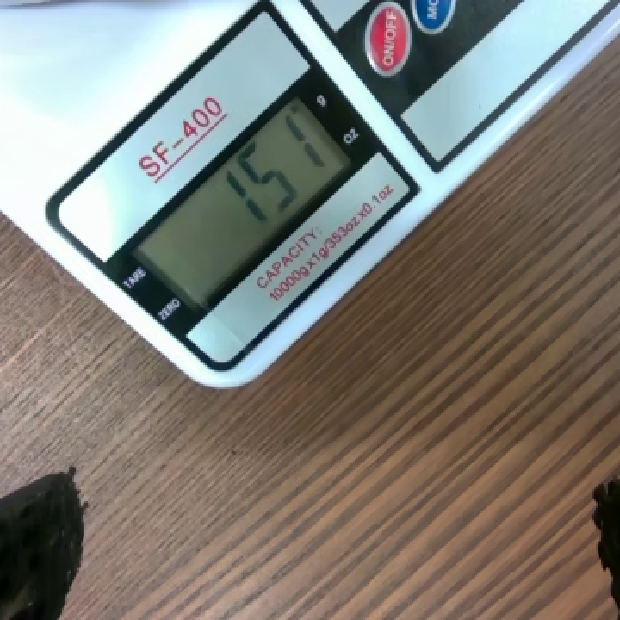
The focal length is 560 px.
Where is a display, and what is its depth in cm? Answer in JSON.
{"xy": [274, 174], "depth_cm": 13.0}
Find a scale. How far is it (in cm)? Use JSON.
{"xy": [217, 143], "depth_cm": 12.5}
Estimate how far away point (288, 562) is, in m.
0.169
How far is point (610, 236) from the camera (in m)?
0.166
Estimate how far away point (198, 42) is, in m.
0.120
